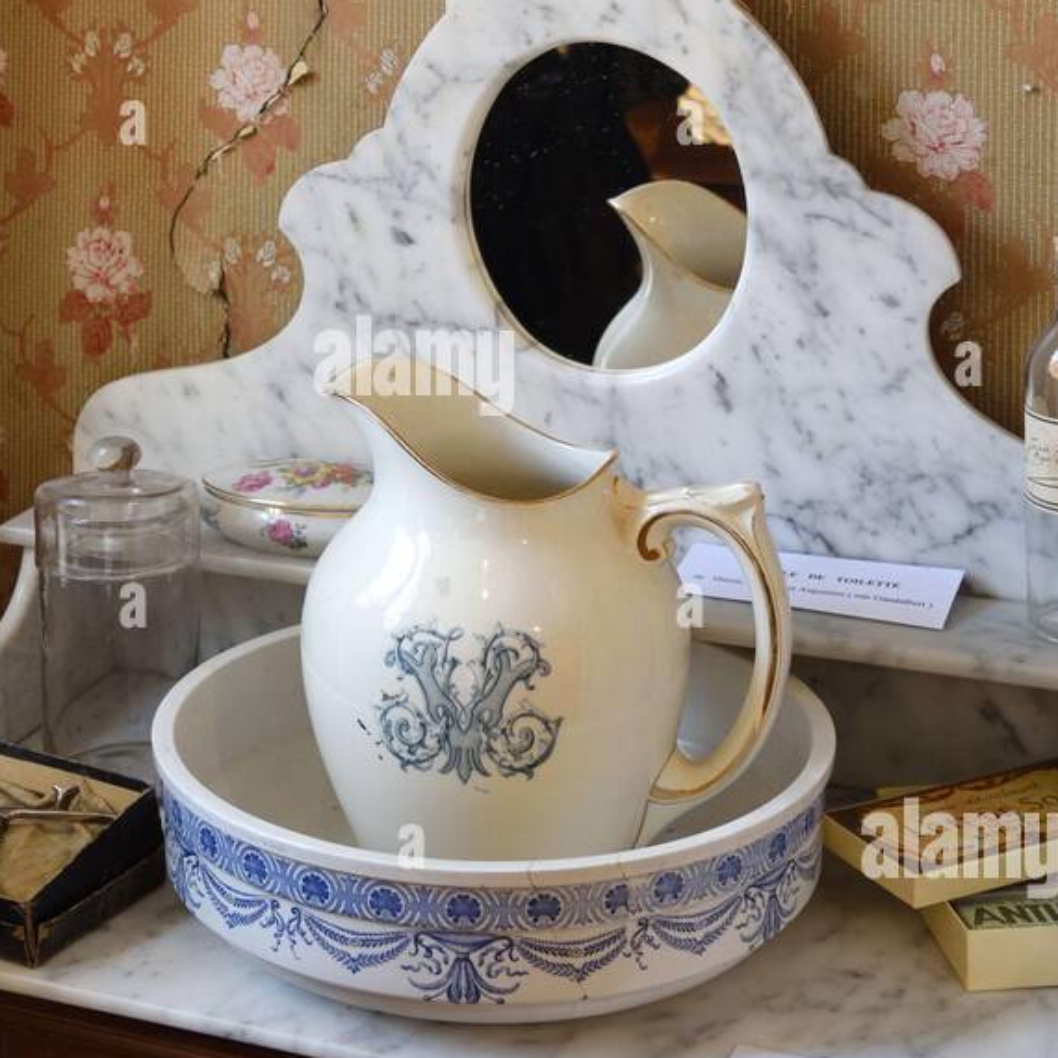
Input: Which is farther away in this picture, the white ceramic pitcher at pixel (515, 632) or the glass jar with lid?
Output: glass jar with lid
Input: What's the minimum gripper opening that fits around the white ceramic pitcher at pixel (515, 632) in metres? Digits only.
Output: 0.27
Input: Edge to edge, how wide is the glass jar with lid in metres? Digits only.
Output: 0.10
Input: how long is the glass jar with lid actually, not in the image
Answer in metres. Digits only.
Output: 0.21
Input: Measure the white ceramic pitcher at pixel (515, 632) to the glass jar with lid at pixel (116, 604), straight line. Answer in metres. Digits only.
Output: 0.45
